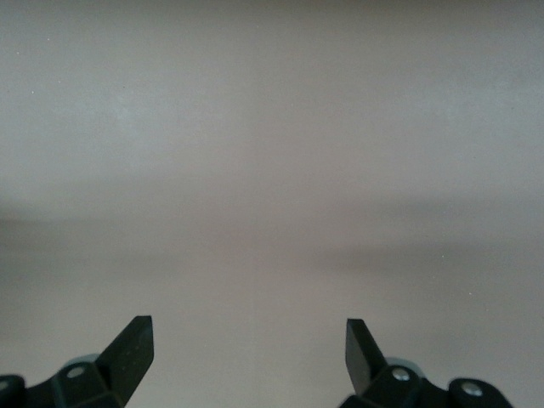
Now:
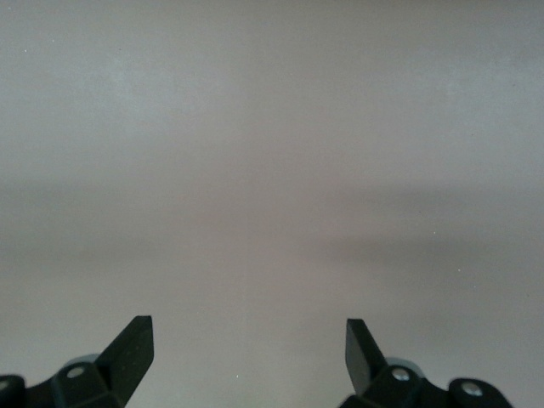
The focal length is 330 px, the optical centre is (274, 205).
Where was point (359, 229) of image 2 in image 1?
[366, 255]
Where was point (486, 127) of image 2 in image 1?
[488, 149]
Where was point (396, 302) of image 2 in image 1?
[407, 328]
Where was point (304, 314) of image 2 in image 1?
[314, 344]
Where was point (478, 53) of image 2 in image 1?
[475, 78]
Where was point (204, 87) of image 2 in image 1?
[207, 121]
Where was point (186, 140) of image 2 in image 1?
[190, 173]
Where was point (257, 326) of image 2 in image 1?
[266, 358]
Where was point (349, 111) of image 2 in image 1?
[351, 139]
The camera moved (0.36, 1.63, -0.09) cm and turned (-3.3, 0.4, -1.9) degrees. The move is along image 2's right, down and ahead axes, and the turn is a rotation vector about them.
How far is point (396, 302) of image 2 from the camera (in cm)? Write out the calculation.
Match in image 1: (407, 328)
Lens distortion: small
Corrected for the turn = (407, 328) rotated by (3.3, -0.4, 1.9) degrees = (398, 311)
Parallax in y = 311 - 302 = 9 px, too small to triangulate
Estimated depth: about 55.2 cm
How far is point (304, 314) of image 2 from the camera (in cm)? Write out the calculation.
Match in image 1: (314, 344)
Lens distortion: small
Corrected for the turn = (314, 344) rotated by (3.3, -0.4, 1.9) degrees = (307, 323)
Parallax in y = 323 - 314 = 9 px, too small to triangulate
Estimated depth: about 56.2 cm
